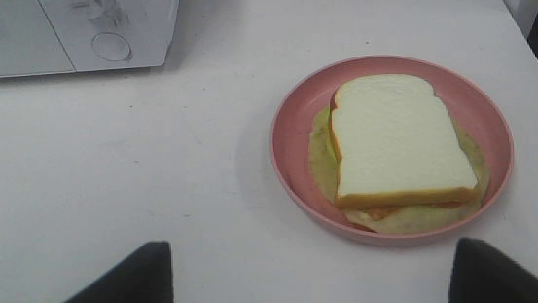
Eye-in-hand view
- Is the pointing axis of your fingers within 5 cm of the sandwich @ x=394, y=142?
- Nope
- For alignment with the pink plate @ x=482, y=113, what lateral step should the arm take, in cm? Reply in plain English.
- Around 16.5 cm right.
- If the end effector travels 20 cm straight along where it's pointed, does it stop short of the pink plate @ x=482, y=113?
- Yep
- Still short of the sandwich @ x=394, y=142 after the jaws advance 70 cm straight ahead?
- Nope
